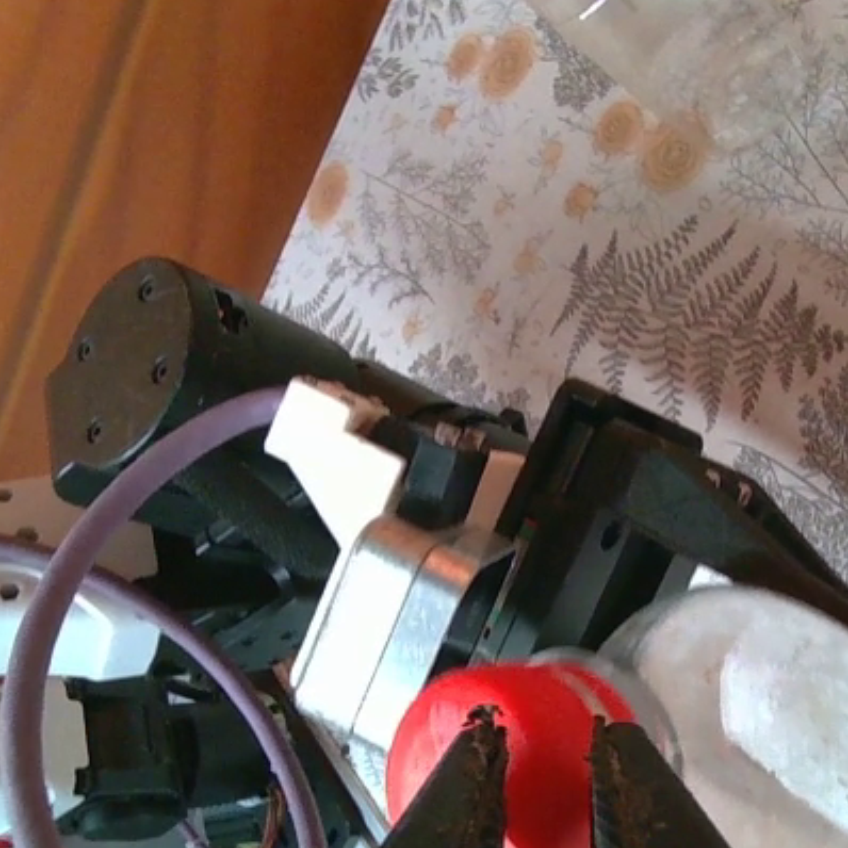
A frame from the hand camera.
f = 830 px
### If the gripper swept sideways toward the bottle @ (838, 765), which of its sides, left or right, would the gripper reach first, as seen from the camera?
left

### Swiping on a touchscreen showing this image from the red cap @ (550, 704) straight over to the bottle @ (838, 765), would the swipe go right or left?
right

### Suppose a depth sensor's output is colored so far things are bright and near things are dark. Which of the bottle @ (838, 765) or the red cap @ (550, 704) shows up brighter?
the bottle

